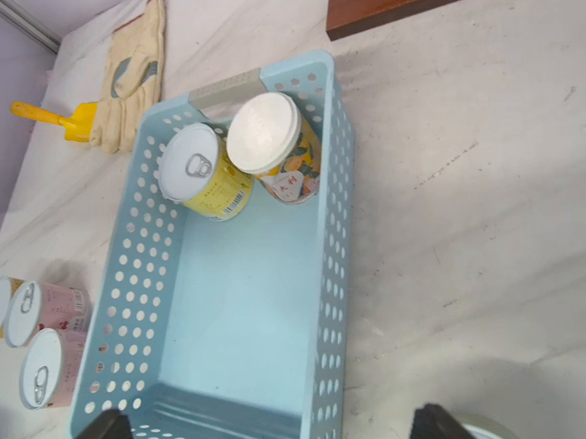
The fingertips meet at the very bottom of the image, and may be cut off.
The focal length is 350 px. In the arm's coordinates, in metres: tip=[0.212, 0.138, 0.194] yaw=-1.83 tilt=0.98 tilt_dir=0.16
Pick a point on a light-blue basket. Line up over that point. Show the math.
Light-blue basket: pixel (216, 352)
Spot straight below the gripper: (405, 401)
Gap right in the image ≈ -0.164 m
Gap up in the image ≈ 0.035 m
Image right, in the arm's axes = (cos(yaw), sin(yaw)) = (cos(-1.83), sin(-1.83)) = (-0.256, -0.967)
Image up, in the arm's axes = (-sin(yaw), cos(yaw)) = (0.967, -0.256)
Move = gap right × image right + gap up × image up = -0.164 × (-0.256, -0.967) + 0.035 × (0.967, -0.256) = (0.076, 0.150) m
New position = tip + move = (0.212, 0.138) + (0.076, 0.150) = (0.288, 0.288) m
Distance to move = √(0.076² + 0.150²) = 0.168 m
Already lined up (within 0.02 m)? 0.168 ≥ 0.02, so no
